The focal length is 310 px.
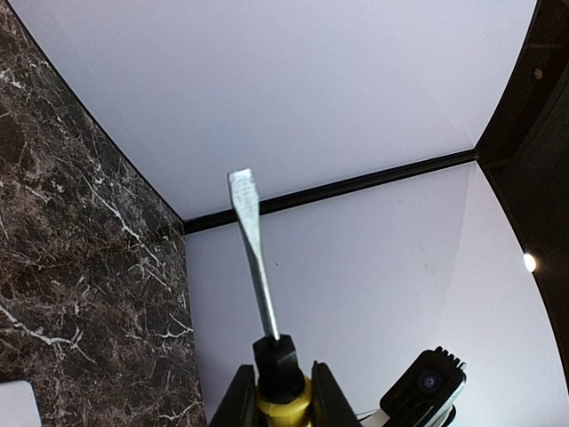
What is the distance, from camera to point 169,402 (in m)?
0.459

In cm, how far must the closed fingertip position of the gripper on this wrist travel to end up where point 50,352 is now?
32.1

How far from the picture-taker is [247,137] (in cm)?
64.8

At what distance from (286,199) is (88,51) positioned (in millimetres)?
640

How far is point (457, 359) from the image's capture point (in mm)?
148

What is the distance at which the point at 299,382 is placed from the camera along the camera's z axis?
0.249 feet

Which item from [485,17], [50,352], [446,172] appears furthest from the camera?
[446,172]

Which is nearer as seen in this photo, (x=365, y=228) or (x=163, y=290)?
(x=163, y=290)

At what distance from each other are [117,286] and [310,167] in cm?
54.9

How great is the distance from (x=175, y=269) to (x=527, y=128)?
287.3 centimetres

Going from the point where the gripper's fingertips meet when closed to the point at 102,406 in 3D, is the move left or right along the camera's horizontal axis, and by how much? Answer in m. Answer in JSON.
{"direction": "left", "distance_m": 0.230}

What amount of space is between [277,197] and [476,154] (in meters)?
0.672

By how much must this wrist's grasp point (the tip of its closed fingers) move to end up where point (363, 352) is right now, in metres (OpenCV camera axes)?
(0.205, 0.277, 0.572)

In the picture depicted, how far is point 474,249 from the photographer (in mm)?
728

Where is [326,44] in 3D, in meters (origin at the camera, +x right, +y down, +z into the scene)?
(0.087, -0.298, 0.475)

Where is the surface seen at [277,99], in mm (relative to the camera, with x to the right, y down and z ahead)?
(2, -226, 569)

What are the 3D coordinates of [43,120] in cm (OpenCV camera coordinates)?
(-32.6, -13.1, 32.5)

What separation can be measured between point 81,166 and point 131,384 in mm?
346

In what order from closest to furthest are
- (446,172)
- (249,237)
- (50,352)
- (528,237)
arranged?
1. (249,237)
2. (50,352)
3. (446,172)
4. (528,237)

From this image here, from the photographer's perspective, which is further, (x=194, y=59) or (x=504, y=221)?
(x=504, y=221)

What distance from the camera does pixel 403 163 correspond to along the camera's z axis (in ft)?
2.775

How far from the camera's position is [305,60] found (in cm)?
50.0

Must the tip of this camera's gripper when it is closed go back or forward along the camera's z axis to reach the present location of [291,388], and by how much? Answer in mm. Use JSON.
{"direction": "back", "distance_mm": 18}

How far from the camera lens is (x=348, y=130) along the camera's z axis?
27.07 inches

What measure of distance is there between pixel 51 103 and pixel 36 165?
11.1 cm

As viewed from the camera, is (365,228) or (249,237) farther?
(365,228)

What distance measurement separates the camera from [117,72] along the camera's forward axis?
427 millimetres
